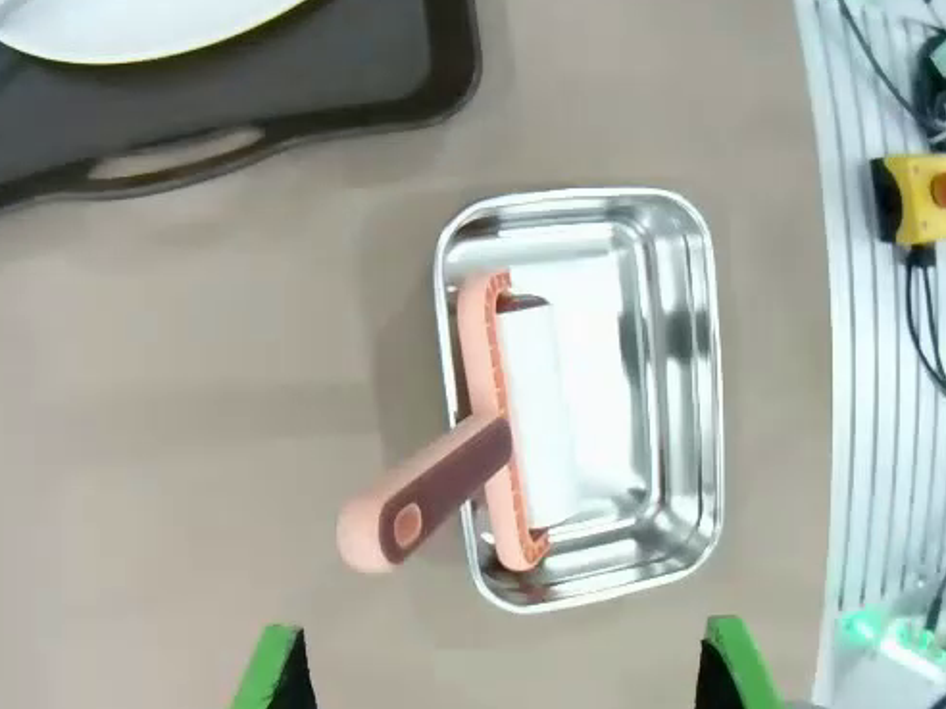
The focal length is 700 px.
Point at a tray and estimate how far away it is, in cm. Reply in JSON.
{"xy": [618, 256], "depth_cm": 34.7}
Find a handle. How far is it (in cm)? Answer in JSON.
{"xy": [387, 521], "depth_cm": 19.8}
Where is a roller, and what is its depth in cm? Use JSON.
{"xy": [510, 452], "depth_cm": 29.4}
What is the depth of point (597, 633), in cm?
39.5
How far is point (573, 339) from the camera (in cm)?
35.3
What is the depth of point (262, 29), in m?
0.282
